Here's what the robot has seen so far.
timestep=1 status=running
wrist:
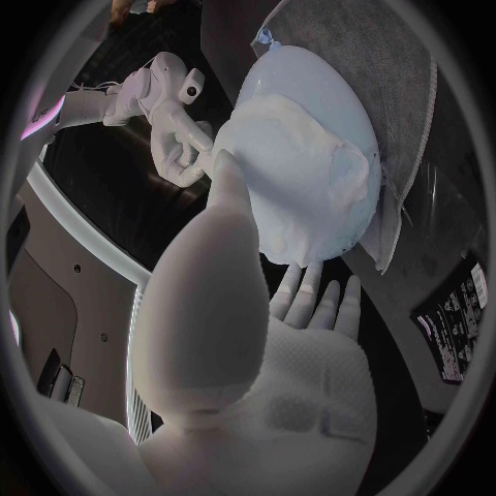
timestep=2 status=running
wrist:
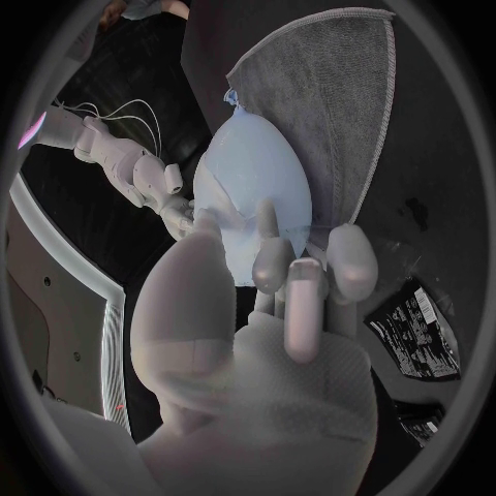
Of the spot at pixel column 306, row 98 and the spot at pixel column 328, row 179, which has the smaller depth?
the spot at pixel column 306, row 98
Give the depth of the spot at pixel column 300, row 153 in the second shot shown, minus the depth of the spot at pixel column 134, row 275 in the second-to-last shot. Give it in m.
-1.13 meters
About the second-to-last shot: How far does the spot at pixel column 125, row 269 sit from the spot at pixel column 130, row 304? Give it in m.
0.32 meters
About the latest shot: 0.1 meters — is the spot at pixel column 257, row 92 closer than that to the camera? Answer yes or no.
no
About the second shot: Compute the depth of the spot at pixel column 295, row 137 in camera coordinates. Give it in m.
0.16 meters
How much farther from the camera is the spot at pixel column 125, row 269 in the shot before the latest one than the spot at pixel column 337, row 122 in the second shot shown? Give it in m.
1.12 meters
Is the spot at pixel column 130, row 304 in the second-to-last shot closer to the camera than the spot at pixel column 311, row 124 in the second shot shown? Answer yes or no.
no
